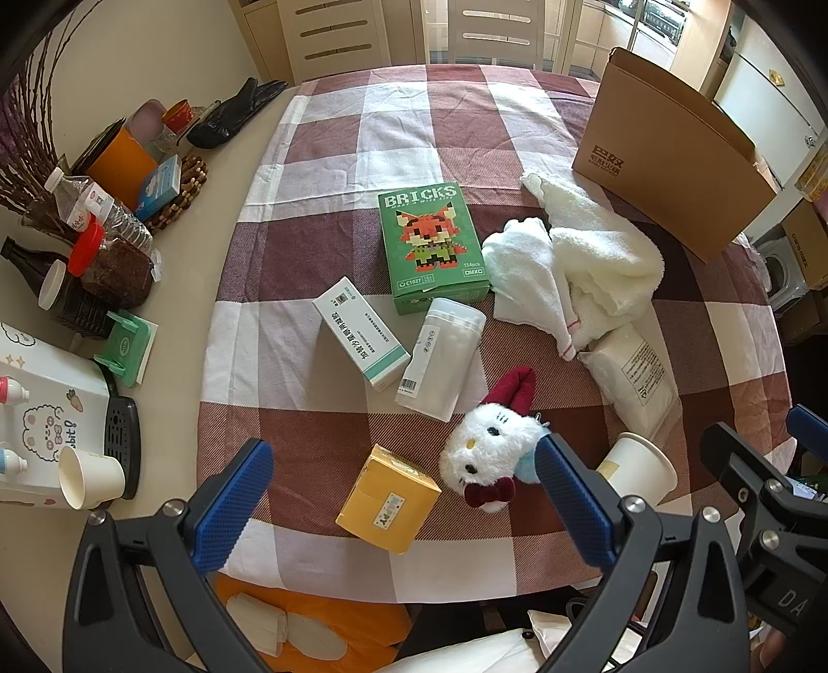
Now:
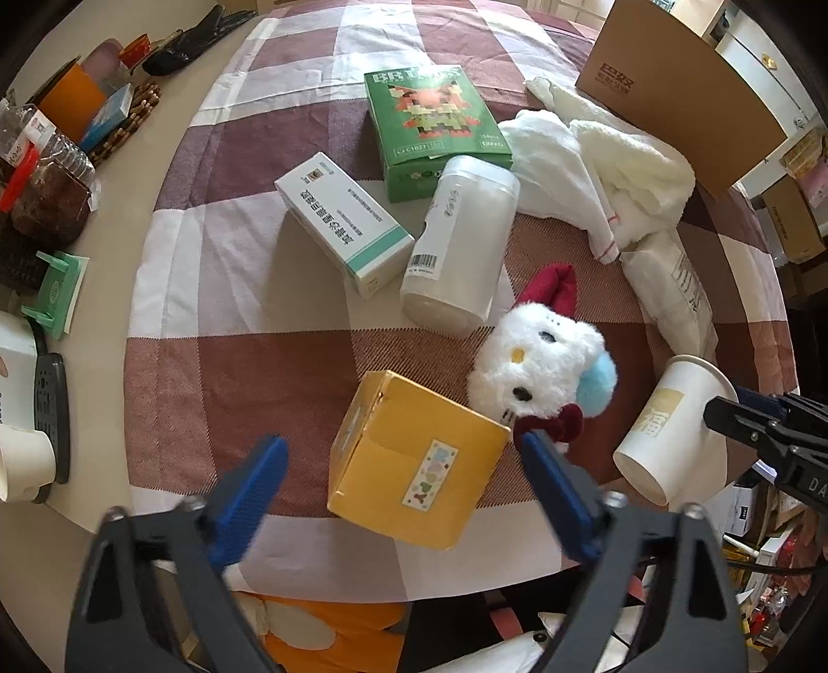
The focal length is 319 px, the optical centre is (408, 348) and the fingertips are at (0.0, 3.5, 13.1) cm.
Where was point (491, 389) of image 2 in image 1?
[451, 464]
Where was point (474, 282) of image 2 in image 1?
[444, 394]
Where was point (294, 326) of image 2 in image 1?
[328, 408]
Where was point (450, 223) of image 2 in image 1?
[427, 357]
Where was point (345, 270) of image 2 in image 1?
[363, 375]
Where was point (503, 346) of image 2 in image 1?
[461, 436]
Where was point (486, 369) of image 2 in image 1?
[450, 451]
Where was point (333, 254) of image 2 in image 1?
[355, 363]
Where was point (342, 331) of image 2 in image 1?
[362, 413]
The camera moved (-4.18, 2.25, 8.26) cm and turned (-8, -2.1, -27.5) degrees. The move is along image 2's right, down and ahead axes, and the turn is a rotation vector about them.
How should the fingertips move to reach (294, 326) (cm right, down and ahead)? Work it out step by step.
In image 1: (328, 408)
Lens distortion: too large to triangulate
Depth by eye ≈ 17.5 cm
Right of the camera ≈ -6.6 cm
Down from the camera ≈ -1.2 cm
From the fingertips = (right, down, depth) − fingertips = (-6.6, -1.2, 17.5) − (0.0, 3.5, 13.1) = (-6.6, -4.7, 4.4) cm
Between the fingers? no
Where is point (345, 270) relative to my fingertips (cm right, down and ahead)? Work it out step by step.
In image 1: (363, 375)
Lens distortion: too large to triangulate
Depth by eye ≈ 16.6 cm
Right of the camera ≈ -3.4 cm
Down from the camera ≈ -4.2 cm
From the fingertips = (right, down, depth) − fingertips = (-3.4, -4.2, 16.6) − (0.0, 3.5, 13.1) = (-3.4, -7.7, 3.5) cm
Between the fingers? no
